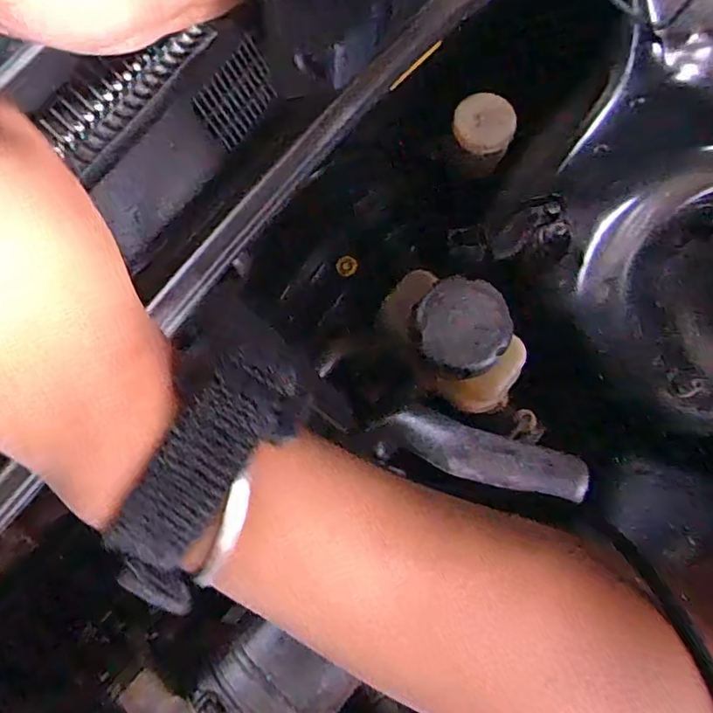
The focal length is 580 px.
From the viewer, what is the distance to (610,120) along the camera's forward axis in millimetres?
426

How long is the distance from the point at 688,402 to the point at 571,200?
0.163 metres

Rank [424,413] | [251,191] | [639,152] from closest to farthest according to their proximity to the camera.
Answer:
[251,191]
[424,413]
[639,152]

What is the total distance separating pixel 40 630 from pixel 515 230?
1.552 feet

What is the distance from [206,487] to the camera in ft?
0.458

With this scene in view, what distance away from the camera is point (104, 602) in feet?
1.484

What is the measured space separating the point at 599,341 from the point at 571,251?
0.071 metres

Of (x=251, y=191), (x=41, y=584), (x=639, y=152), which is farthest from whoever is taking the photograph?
(x=41, y=584)

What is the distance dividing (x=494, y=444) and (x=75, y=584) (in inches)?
14.53

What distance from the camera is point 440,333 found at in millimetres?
371

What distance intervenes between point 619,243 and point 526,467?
6.88 inches

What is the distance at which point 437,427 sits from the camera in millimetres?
348

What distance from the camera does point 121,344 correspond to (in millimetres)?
140

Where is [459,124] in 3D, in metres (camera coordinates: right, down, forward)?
(0.079, -0.177, 0.445)

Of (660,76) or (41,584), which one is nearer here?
(660,76)

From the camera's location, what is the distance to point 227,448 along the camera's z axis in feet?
0.463

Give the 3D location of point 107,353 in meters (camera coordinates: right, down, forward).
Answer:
(-0.059, -0.001, 0.139)

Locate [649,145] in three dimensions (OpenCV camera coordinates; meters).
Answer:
(0.209, -0.151, 0.415)

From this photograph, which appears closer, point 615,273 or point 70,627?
point 615,273

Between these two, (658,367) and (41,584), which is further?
(41,584)

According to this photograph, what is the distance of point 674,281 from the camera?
1.214ft

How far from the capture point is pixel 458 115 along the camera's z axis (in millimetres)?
446

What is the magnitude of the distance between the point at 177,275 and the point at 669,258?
0.304 metres
